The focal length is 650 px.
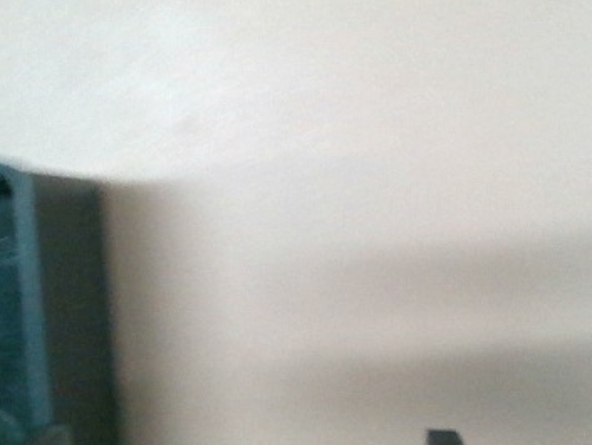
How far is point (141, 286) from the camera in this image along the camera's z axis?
0.358 m

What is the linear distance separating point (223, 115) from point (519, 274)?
17.6cm

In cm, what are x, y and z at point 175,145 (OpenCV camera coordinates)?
(-6.5, -4.2, 35.0)

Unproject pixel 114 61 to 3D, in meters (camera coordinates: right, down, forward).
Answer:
(-0.098, -0.087, 0.350)

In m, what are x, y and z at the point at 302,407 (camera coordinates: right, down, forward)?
(0.004, 0.100, 0.354)

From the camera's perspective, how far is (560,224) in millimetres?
333

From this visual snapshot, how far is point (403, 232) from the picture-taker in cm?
34.2

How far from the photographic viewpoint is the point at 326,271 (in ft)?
1.139

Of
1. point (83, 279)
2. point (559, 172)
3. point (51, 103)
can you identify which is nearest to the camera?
point (83, 279)

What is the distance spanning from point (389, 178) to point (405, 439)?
14.0 centimetres

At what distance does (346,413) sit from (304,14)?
21.4 centimetres

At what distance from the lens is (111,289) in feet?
1.179

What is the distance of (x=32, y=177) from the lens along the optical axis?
256mm

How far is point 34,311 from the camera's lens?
0.253m

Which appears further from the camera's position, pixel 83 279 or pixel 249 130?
pixel 249 130

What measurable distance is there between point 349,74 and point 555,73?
0.105m

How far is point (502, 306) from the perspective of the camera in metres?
0.340

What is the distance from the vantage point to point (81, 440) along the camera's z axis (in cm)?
29.0

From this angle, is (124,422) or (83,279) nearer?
(83,279)

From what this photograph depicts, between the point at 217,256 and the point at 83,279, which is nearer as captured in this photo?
the point at 83,279

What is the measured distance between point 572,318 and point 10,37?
33.7 cm

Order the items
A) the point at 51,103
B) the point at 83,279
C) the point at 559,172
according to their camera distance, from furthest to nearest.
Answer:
the point at 51,103 > the point at 559,172 > the point at 83,279

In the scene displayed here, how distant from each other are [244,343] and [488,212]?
0.485ft
